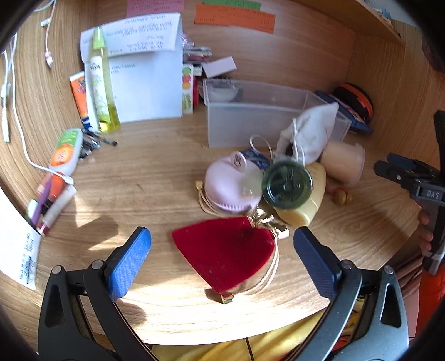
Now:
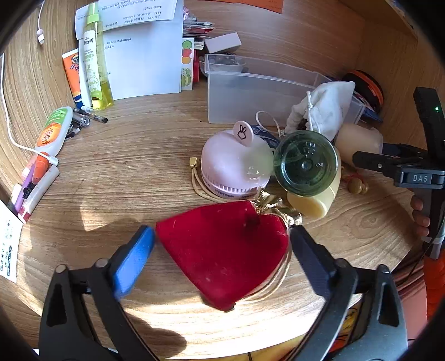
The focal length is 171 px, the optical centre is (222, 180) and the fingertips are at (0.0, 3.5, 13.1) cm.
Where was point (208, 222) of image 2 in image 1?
[213, 233]
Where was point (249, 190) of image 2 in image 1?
[244, 207]
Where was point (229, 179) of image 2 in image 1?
[228, 198]
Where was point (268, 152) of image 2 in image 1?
[259, 176]
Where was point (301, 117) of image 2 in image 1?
[288, 141]
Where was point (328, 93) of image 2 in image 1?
[312, 119]
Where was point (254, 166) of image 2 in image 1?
[248, 188]
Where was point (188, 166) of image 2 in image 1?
[194, 187]
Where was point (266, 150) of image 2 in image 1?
[257, 174]
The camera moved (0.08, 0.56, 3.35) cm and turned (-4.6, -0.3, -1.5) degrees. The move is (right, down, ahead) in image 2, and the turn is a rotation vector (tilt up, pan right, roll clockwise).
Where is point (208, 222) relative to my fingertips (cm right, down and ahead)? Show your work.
Match in image 1: (213, 233)
Lens distortion: small
With the camera's turn undone = (213, 233) rotated by (4.6, 0.3, 1.5) degrees = (213, 218)
Shift in x = 213 - 208 = 5 px, too small to triangulate
Estimated depth: about 11.2 cm
Right of the camera: about -1.0 cm
Down from the camera: about 2.9 cm
From the fingertips = (right, down, depth) - fingertips = (-1.0, 2.9, 11.2) - (0.0, 3.5, 13.1) = (-1.0, -0.6, -1.9) cm
Between the fingers? maybe
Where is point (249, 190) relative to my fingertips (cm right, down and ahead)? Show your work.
Match in image 1: (244, 207)
Lens distortion: small
With the camera's turn undone = (244, 207) rotated by (4.6, 0.3, 1.5) degrees = (244, 194)
Shift in x = 244 - 249 = -5 px, too small to triangulate
Estimated depth: about 13.2 cm
Right of the camera = (x - centre x) * depth / focal length = (249 - 222) * 13.2 / 171 = 2.1 cm
Down from the camera = (y - centre y) * depth / focal length = (190 - 180) * 13.2 / 171 = 0.8 cm
From the fingertips = (right, down, depth) - fingertips = (2.1, 0.8, 13.2) - (0.0, 3.5, 13.1) = (2.1, -2.7, 0.1) cm
Between the fingers? no
